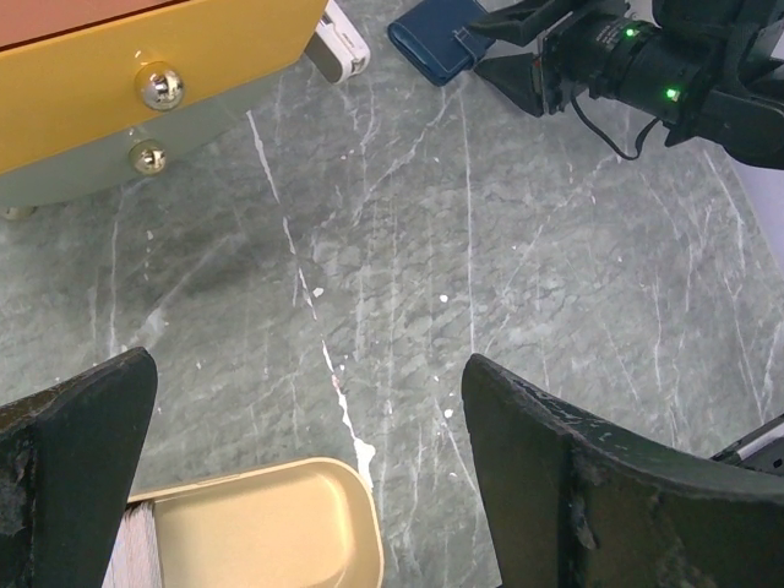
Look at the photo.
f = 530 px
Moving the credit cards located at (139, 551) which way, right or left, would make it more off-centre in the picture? left
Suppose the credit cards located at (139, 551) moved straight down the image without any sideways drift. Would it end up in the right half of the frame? no
